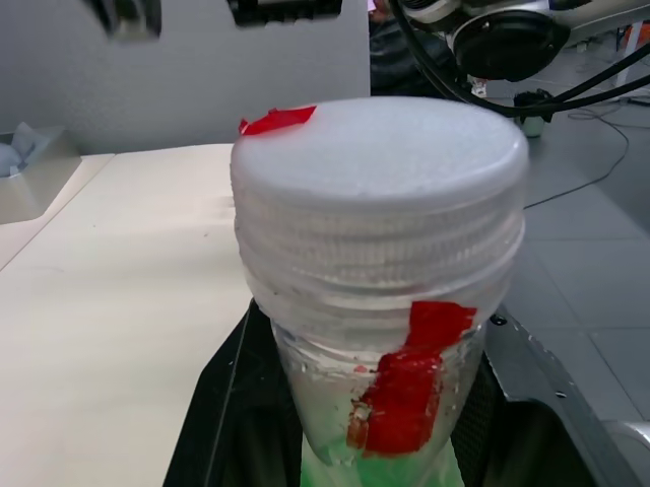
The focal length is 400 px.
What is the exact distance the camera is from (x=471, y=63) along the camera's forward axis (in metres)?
0.271

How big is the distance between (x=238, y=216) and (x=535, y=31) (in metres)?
0.268

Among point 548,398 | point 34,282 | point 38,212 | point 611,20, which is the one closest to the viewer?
point 548,398

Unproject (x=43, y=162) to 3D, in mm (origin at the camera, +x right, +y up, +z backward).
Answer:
(-342, 98, -479)

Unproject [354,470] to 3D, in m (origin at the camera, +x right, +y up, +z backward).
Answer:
(0.005, -0.038, -0.066)

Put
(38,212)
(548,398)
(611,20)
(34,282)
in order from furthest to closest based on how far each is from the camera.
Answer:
1. (38,212)
2. (34,282)
3. (611,20)
4. (548,398)

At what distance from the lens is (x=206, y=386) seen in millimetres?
61

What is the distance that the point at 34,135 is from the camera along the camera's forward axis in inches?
21.53

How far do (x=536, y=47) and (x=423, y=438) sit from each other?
0.899 ft

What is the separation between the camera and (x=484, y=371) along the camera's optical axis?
0.061 m

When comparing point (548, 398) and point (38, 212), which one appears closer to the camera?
point (548, 398)

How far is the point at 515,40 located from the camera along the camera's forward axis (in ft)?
0.822

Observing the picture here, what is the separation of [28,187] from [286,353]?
1.643ft

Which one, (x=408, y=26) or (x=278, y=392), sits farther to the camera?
(x=408, y=26)

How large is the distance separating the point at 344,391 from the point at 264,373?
0.040 ft

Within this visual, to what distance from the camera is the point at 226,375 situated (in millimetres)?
61

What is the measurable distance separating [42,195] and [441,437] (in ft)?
1.755

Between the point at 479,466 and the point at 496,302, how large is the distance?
0.027 meters

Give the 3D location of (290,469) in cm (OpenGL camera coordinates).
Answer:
(-0.6, -3.6, -6.4)

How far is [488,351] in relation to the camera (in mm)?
63

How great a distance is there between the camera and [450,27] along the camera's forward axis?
0.260 m

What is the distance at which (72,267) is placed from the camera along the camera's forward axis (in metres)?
0.366

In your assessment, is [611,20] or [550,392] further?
[611,20]
